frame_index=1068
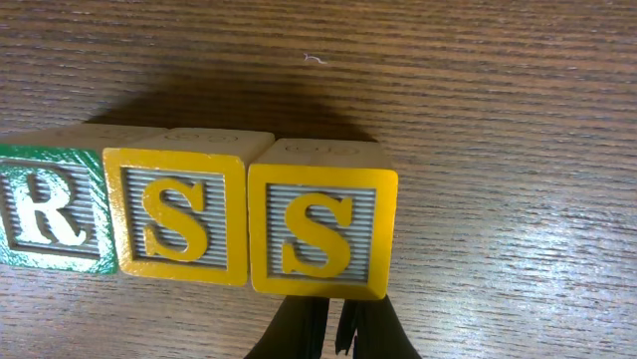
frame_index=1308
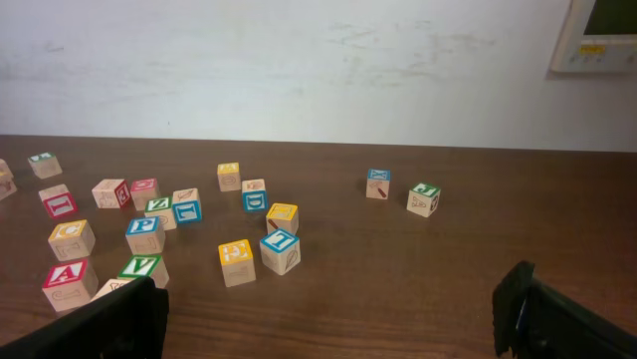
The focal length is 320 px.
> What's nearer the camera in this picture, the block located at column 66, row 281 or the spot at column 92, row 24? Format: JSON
{"result": "block located at column 66, row 281"}
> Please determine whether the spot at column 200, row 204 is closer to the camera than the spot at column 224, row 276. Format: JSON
{"result": false}
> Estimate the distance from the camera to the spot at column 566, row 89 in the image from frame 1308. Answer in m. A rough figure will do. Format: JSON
{"result_m": 0.55}
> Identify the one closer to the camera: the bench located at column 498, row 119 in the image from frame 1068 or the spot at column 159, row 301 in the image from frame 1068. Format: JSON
{"result": "bench located at column 498, row 119 in the image from frame 1068"}
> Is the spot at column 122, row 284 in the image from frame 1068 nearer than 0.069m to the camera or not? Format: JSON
{"result": false}
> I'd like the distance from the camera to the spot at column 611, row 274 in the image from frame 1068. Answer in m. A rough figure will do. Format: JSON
{"result_m": 0.10}
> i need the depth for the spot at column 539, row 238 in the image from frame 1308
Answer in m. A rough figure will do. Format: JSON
{"result_m": 0.38}
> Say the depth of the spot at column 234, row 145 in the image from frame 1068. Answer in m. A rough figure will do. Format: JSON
{"result_m": 0.07}
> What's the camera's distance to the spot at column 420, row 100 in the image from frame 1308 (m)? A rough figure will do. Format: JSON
{"result_m": 0.58}
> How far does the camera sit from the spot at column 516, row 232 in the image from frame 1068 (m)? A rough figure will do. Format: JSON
{"result_m": 0.10}
